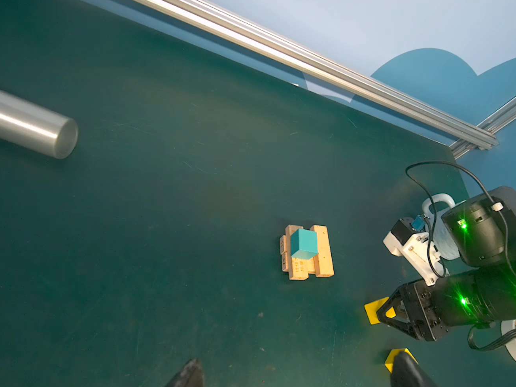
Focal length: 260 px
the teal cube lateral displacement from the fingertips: right: 0.013 meters
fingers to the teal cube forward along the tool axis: 0.246 meters
